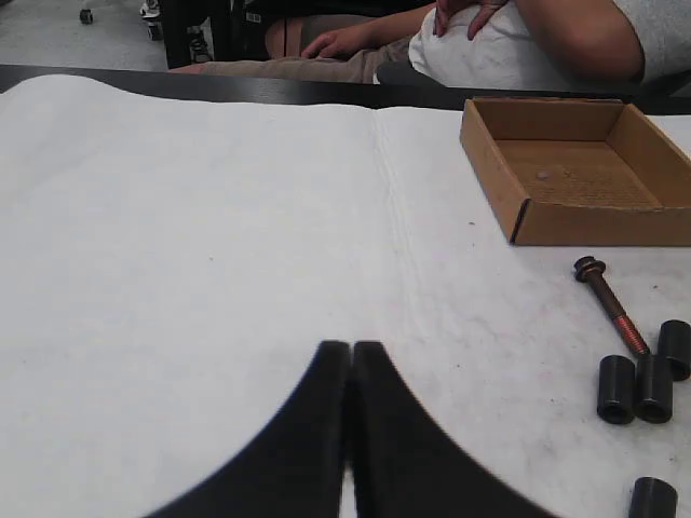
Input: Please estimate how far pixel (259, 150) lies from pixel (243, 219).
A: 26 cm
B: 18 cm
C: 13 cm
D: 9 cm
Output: D
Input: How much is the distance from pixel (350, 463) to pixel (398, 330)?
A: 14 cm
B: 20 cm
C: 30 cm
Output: B
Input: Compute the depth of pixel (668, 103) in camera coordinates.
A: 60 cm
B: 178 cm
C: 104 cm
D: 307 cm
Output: A
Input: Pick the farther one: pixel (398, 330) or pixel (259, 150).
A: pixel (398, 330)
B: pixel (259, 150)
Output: B
